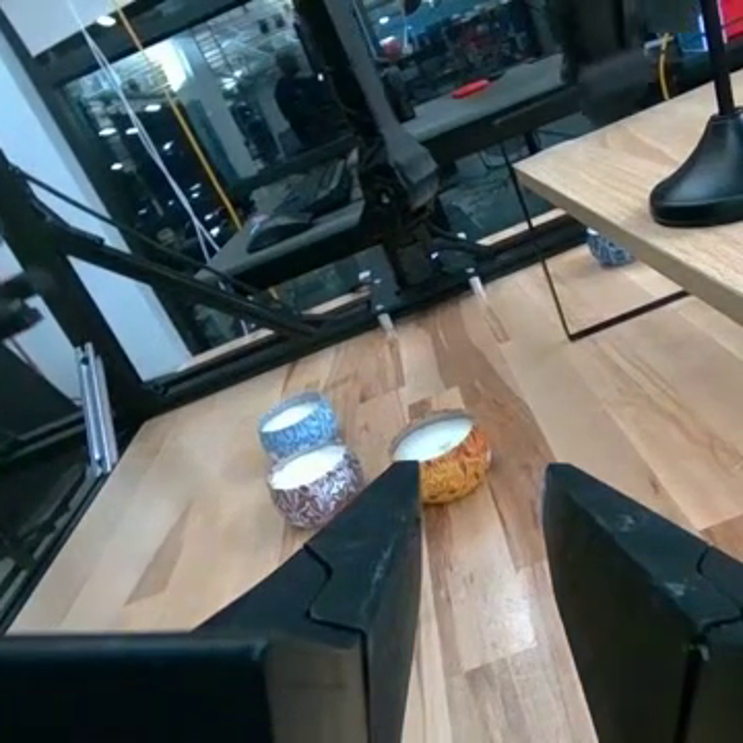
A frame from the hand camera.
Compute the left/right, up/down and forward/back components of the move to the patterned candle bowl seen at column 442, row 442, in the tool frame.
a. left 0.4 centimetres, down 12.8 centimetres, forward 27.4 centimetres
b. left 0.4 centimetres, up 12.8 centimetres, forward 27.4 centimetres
a. left 0.4 centimetres, down 12.8 centimetres, forward 27.4 centimetres
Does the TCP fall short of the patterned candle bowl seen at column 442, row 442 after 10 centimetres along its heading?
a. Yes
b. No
a. Yes
